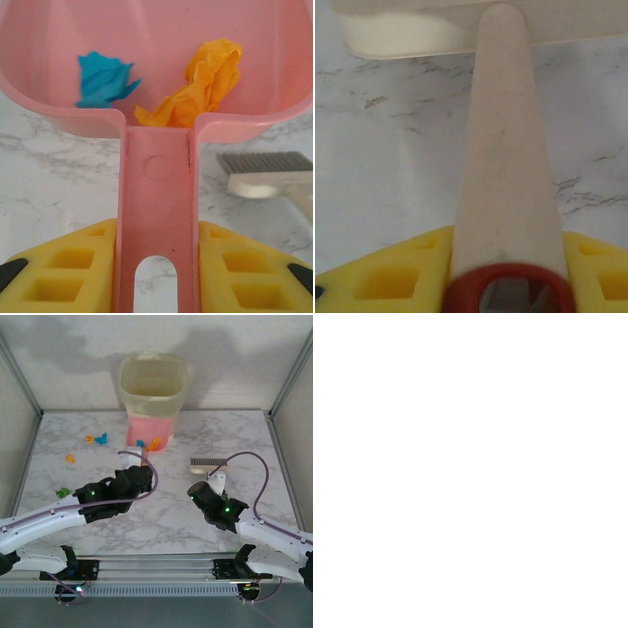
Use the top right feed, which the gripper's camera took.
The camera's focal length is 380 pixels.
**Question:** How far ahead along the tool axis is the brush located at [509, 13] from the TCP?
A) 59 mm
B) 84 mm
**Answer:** B

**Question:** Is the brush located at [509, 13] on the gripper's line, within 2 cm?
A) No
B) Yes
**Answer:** A

